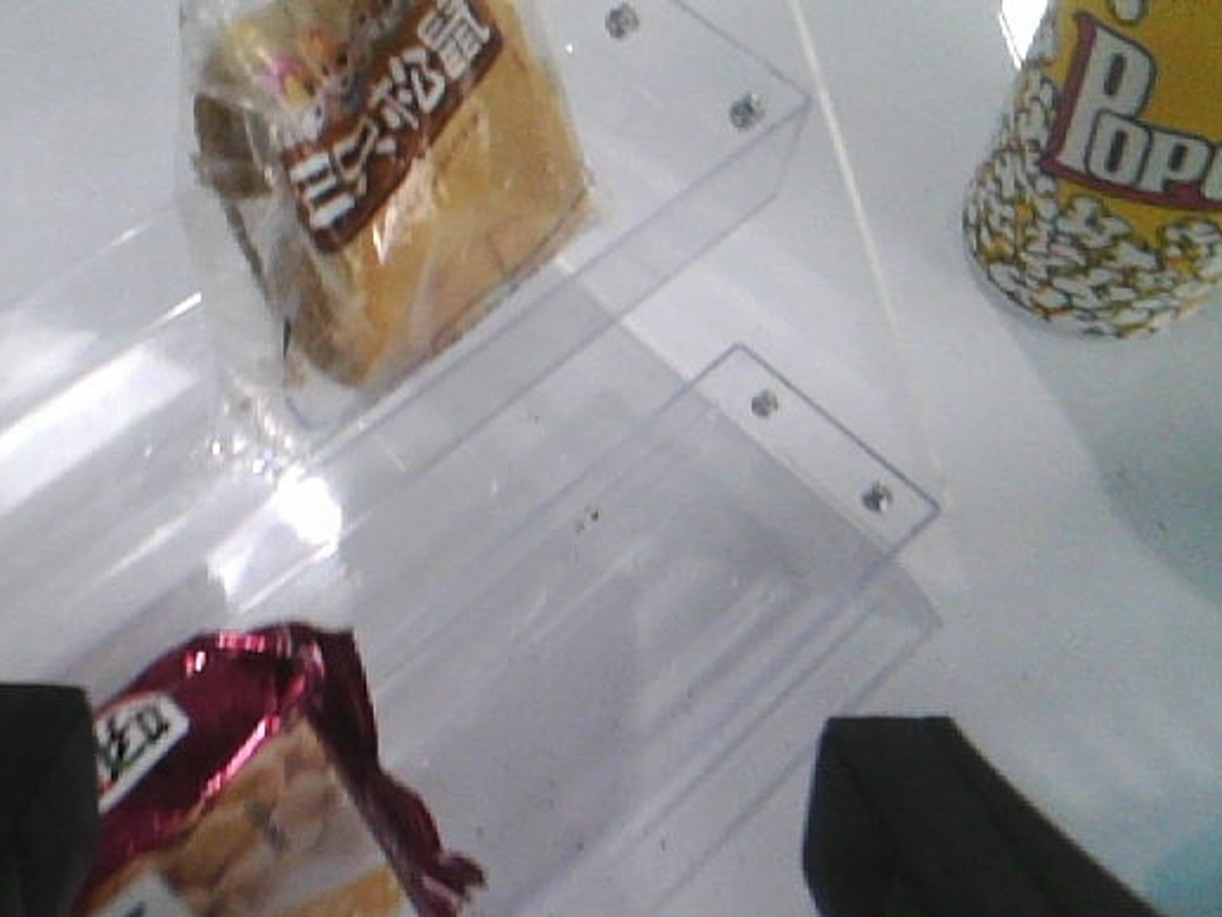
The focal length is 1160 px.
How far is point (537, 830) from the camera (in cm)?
32.4
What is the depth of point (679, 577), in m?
0.361
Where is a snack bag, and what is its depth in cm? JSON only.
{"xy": [388, 154], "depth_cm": 21.6}
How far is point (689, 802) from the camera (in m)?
0.328
